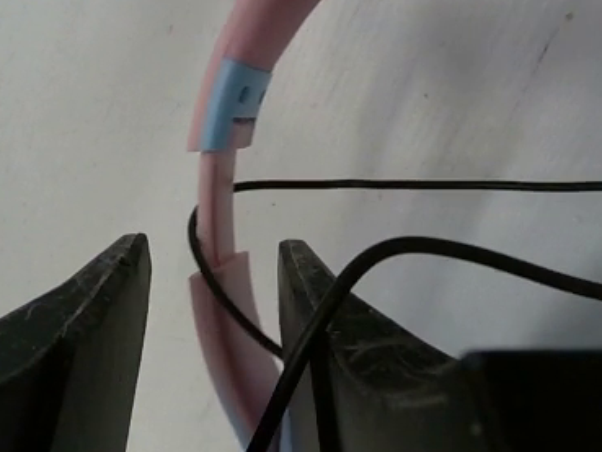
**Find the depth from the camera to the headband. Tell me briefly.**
About 5.5 in from the camera.

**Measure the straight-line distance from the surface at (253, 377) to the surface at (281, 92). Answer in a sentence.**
That's roughly 5.1 in.

